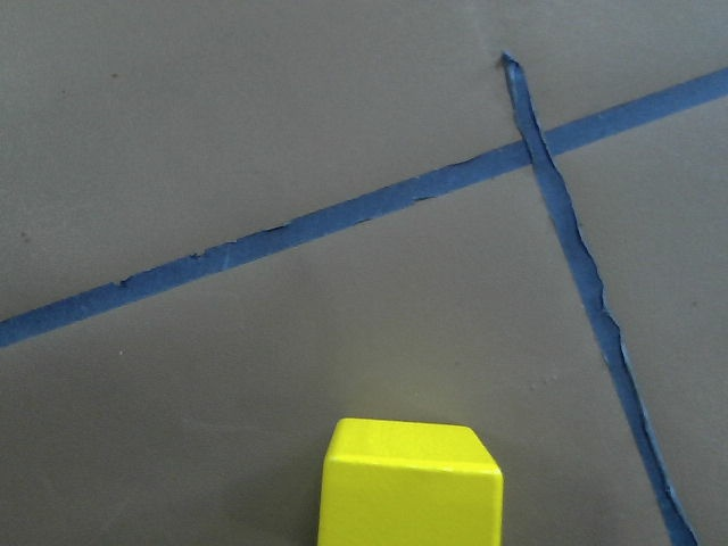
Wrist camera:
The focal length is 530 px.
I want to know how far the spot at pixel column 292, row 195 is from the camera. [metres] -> The depth is 0.200 m.
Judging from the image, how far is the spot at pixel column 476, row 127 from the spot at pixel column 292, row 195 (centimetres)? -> It comes to 7.3 cm.
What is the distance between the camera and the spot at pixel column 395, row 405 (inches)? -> 7.6 in or so.
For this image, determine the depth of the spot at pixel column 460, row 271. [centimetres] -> 19.6 cm from the camera.
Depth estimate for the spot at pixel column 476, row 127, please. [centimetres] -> Depth: 19.8 cm.
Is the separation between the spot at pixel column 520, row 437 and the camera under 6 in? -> no
